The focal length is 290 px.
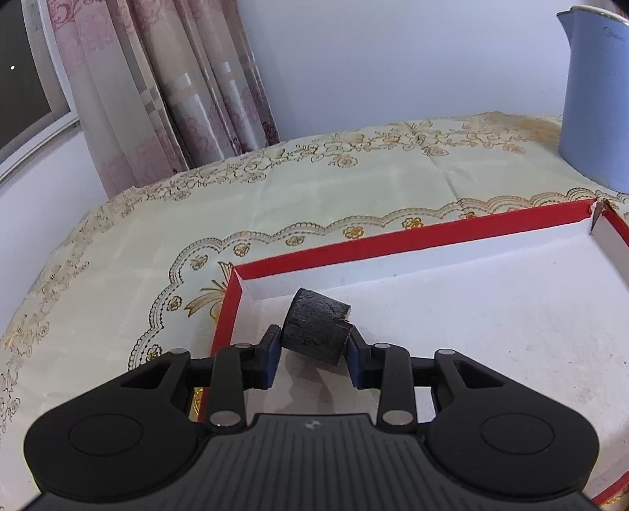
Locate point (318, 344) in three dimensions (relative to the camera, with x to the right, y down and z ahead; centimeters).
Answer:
(0.3, 3.8, 13.2)

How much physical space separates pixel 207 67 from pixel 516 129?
820 mm

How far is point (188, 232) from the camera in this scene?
323 mm

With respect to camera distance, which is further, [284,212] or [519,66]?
[519,66]

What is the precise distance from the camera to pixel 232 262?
26.2cm

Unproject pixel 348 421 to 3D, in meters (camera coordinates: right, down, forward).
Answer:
(0.008, 0.037, 0.061)

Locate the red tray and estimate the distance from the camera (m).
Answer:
(393, 240), 0.192 m

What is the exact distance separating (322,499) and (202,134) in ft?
2.743

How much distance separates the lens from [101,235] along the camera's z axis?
39.5 cm

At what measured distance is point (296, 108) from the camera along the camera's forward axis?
1.059m

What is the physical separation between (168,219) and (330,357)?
0.325m

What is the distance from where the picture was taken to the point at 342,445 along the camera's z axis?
5.4 centimetres

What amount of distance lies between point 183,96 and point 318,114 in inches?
22.36

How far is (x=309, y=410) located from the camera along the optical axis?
0.149 m

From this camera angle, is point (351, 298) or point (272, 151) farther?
point (272, 151)

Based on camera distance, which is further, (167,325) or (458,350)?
(167,325)

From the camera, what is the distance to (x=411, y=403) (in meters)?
0.065

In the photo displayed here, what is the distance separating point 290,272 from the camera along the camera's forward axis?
8.06 inches
